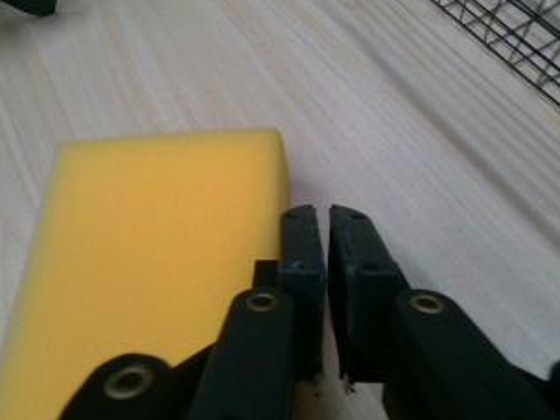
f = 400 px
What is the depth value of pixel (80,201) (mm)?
approx. 100 mm
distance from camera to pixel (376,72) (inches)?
approx. 6.1 in
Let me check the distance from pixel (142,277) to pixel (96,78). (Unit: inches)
approx. 4.9 in
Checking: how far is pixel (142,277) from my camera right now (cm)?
approx. 8.9 cm
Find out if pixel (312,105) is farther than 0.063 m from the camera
yes
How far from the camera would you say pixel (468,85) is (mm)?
approx. 148 mm
